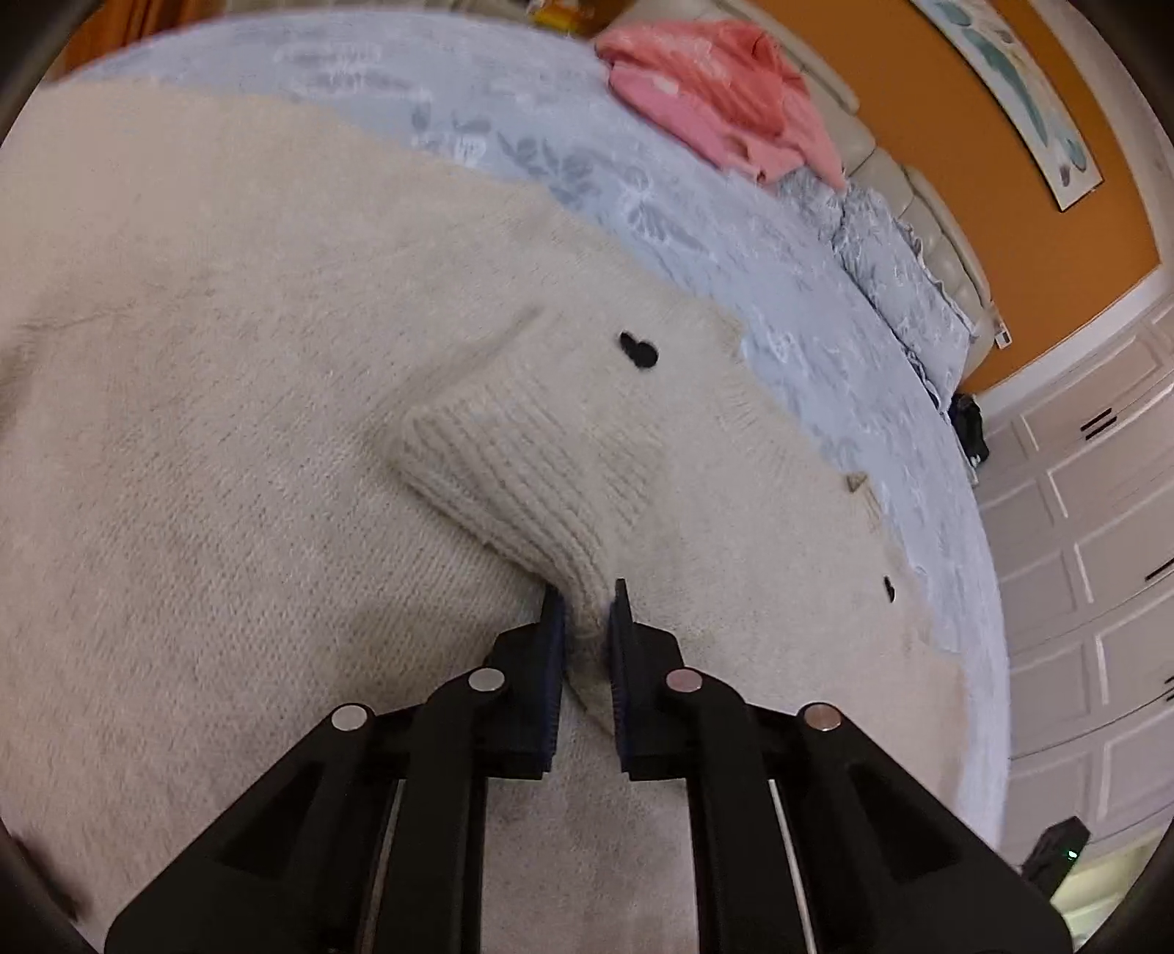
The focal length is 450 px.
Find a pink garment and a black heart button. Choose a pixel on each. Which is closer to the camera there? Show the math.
Pink garment: at (711, 104), depth ≈ 71.5 cm
Black heart button: at (642, 352), depth ≈ 18.8 cm
Depths: 18.8 < 71.5
Closer: black heart button
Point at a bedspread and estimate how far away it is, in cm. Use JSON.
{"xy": [507, 100], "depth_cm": 26.7}
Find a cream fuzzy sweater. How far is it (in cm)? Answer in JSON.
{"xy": [320, 389], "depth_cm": 10.2}
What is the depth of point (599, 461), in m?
0.143
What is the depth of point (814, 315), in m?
0.450
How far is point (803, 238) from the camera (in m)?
0.731
